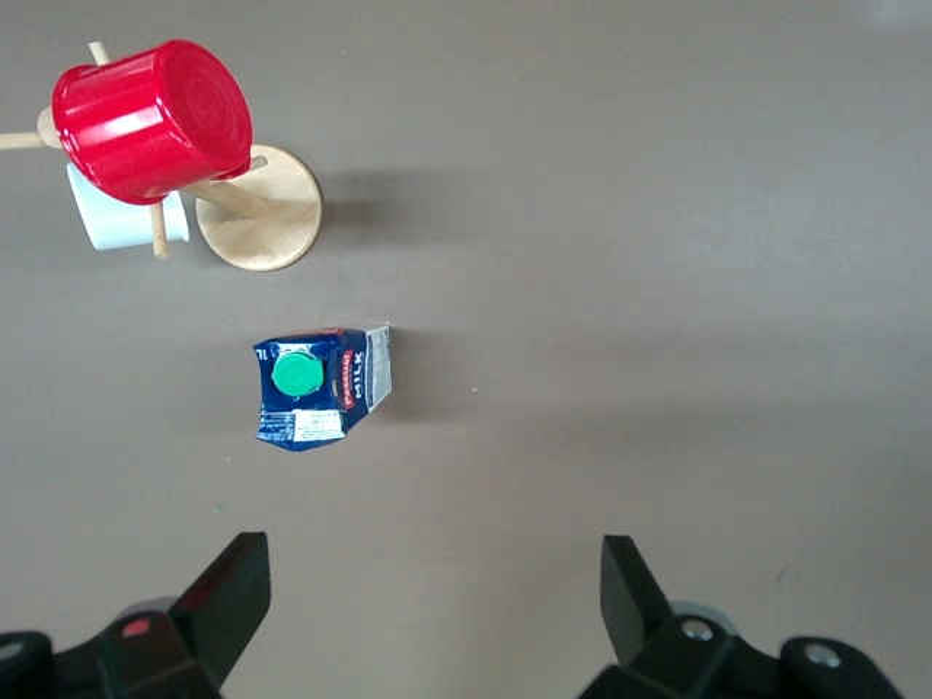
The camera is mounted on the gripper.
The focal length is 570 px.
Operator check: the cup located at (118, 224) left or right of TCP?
Left.
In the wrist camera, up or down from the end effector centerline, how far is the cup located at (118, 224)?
Up: 137 millimetres.
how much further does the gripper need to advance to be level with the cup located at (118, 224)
263 millimetres.
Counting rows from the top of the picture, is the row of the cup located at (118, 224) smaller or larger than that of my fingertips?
Smaller.
